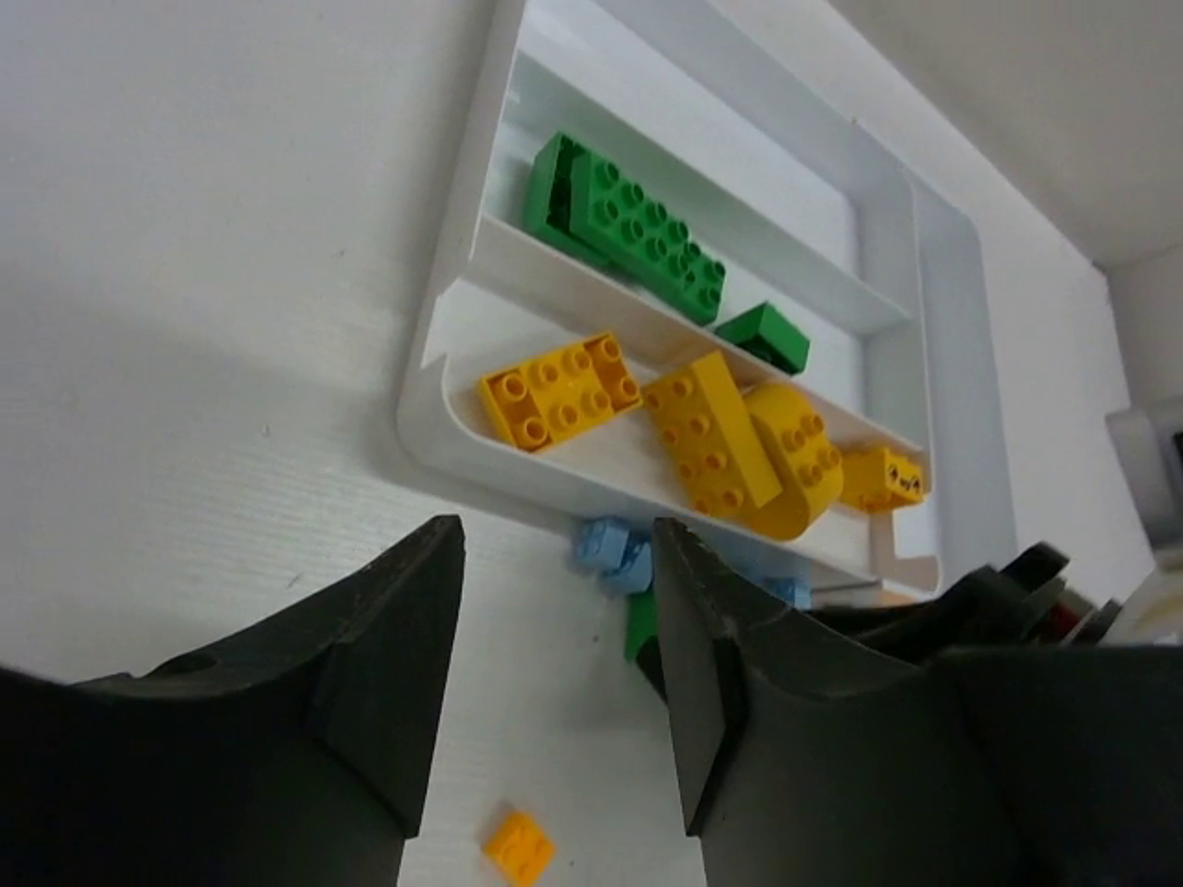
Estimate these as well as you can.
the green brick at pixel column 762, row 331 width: 2.1 centimetres
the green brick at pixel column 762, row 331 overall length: 3.7 centimetres
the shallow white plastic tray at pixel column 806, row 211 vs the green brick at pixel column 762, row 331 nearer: The green brick
